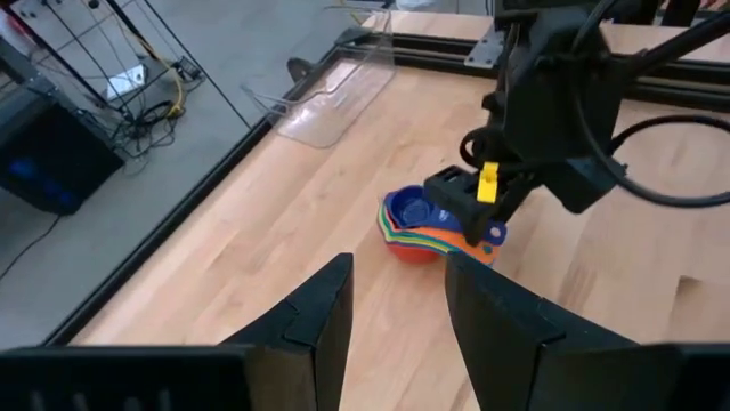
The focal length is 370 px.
[request] I'd like the distance from the camera to pixel (74,214). Answer in centimetres. Return JSON.
[reply] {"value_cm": 215}
[request] How far is pixel (146,175) away from the basket @ (331,85), in centimetres? Return JSON.
[reply] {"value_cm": 193}
[request] distance camera the basket @ (331,85)
Answer in centimetres. Return JSON.
[reply] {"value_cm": 72}
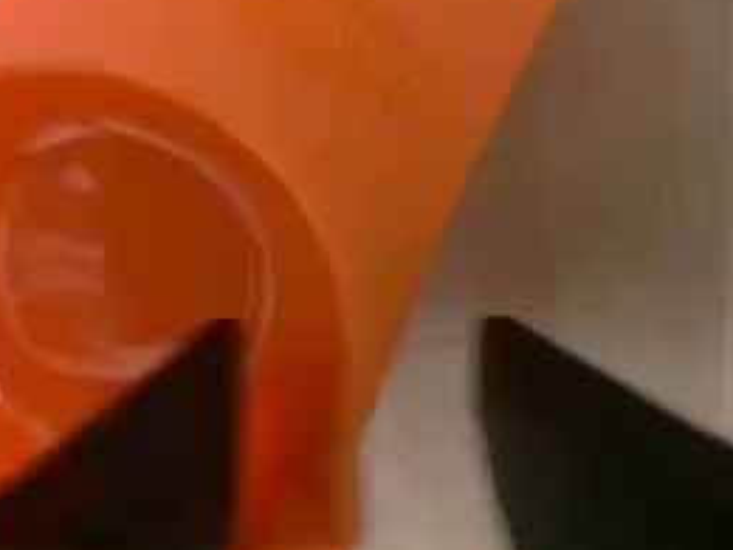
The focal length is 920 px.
[request] I'd like the distance from the camera to pixel (413,139). Answer in centimetres. Return JSON.
[reply] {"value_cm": 9}
[request] How far is pixel (413,139) away from the orange cup @ (91,283), in centimetres? Return JSON.
[reply] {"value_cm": 4}
[request] distance camera the orange cup @ (91,283)
Answer in centimetres. Return JSON.
[reply] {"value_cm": 10}
